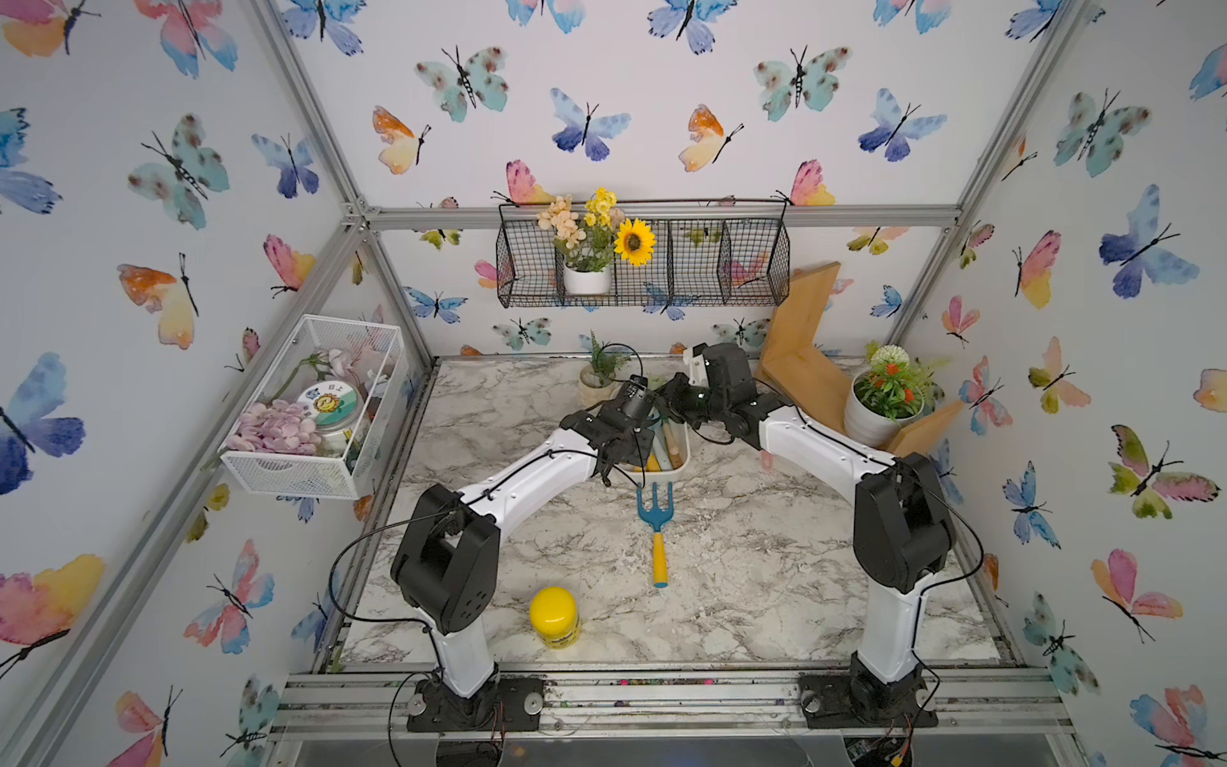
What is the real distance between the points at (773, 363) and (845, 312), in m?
0.22
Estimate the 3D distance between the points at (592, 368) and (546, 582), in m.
0.47
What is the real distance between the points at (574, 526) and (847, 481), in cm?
56.3
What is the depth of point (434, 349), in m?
1.25
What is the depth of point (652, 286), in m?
1.12
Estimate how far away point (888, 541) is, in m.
0.51
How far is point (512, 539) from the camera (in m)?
0.93
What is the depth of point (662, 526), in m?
0.94
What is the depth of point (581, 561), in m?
0.91
